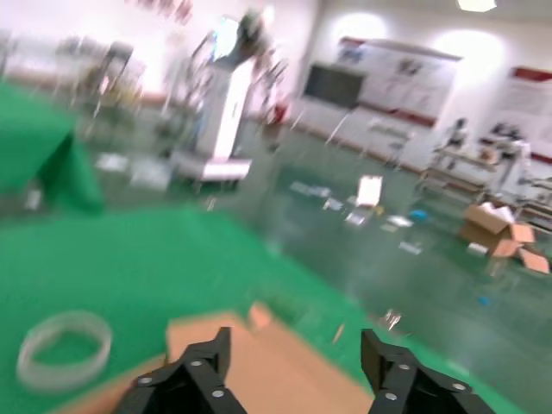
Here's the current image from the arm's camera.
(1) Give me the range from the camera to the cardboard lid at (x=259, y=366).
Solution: 44.9 cm.
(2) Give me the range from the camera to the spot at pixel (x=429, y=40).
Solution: 645.8 cm.
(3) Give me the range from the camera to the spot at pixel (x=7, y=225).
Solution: 58.5 cm.
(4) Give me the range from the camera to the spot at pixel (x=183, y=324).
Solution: 43.4 cm.
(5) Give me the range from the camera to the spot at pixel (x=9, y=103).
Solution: 112.2 cm.
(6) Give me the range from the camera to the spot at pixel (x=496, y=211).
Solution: 363.8 cm.
